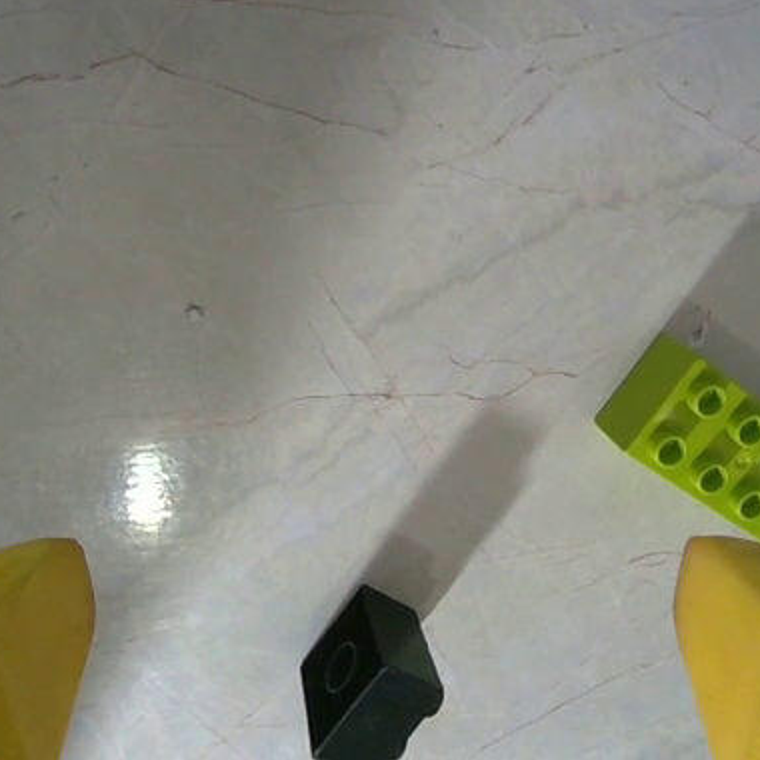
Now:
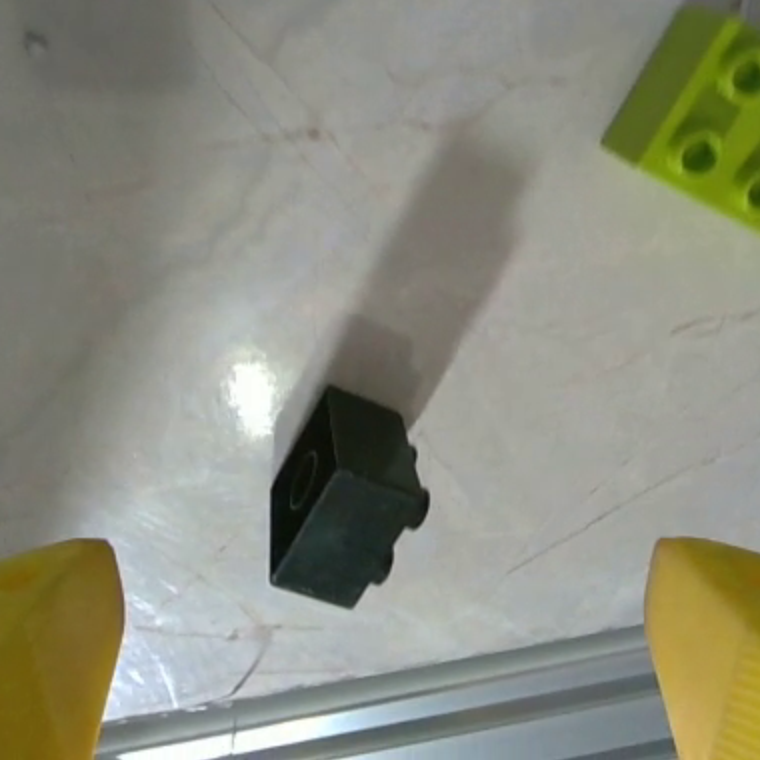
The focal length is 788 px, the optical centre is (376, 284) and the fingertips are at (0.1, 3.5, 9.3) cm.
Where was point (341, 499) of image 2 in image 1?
[381, 691]
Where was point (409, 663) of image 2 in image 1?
out of view
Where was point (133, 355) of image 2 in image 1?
[213, 549]
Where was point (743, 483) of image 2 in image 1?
[670, 686]
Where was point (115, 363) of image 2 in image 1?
[196, 554]
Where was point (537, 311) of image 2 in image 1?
[531, 538]
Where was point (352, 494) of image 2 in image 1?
[390, 687]
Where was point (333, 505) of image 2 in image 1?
[374, 695]
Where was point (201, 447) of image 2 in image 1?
[249, 627]
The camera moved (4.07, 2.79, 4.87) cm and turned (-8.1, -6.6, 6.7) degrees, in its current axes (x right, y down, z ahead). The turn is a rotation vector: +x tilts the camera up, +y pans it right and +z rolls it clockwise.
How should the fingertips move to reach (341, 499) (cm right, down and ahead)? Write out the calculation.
Match in image 1: (381, 691)
Lens distortion: small
Corrected for the turn = (381, 691) rotated by (8.1, 6.6, -6.7) degrees = (508, 554)
Shift in x = 508 - 341 = 167 px
Pixels from centre = 508 - 376 = 132 px
Depth = (focal length * move right - pixels from centre * move ahead) / shift = (788 * 4.07 - 132 * 4.87) / 167 = (3207.16 - 642.84) / 167 = 2564.32 / 167 = 15.4 cm
Right of the camera = (x - centre x) * depth / focal length = (341 - 376) * 15.4 / 788 = -0.7 cm
Down from the camera = (y - centre y) * depth / focal length = (499 - 284) * 15.4 / 788 = 4.2 cm
From the fingertips = (right, down, depth) - fingertips = (-0.7, 4.2, 15.4) - (0.1, 3.5, 9.3) = (-0.8, 0.7, 6.1) cm
Between the fingers? no
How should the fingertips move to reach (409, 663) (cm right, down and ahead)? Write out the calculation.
Match in image 1: out of view, so can't triangulate
Depth by eye ≈ 21.4 cm
Right of the camera = (x - centre x) * depth / focal length = (409 - 376) * 21.4 / 788 = 0.9 cm
Down from the camera = (y - centre y) * depth / focal length = (663 - 284) * 21.4 / 788 = 10.3 cm
From the fingertips = (right, down, depth) - fingertips = (0.9, 10.3, 21.4) - (0.1, 3.5, 9.3) = (0.8, 6.8, 12.1) cm
Between the fingers? no
